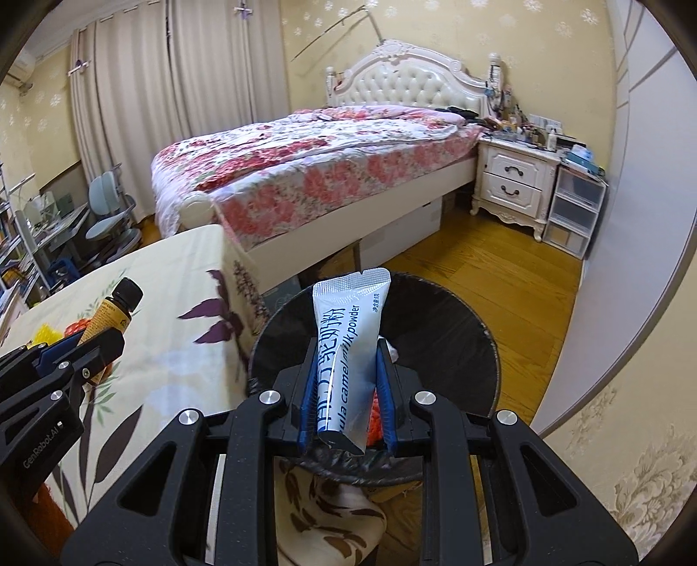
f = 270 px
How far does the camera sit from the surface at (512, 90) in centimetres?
130.8
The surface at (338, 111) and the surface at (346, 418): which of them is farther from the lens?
surface at (338, 111)
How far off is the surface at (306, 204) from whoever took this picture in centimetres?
82.1
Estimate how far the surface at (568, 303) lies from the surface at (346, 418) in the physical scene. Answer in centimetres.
139.5
